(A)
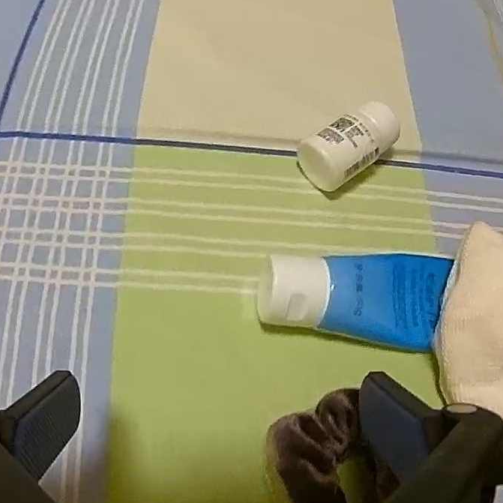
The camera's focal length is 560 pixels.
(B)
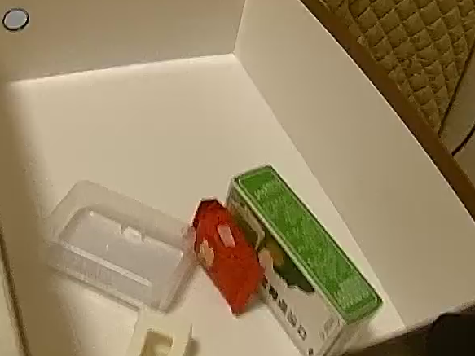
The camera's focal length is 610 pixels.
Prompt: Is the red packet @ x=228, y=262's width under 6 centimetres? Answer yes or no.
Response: yes

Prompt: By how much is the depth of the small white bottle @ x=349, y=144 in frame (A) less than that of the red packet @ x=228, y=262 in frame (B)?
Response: 11.1 centimetres

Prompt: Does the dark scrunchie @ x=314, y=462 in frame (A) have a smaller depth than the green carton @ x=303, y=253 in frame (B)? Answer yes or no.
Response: yes

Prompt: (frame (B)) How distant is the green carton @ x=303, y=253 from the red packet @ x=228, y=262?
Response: 4.6 centimetres

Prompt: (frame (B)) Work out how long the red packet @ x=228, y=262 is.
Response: 6.6 centimetres

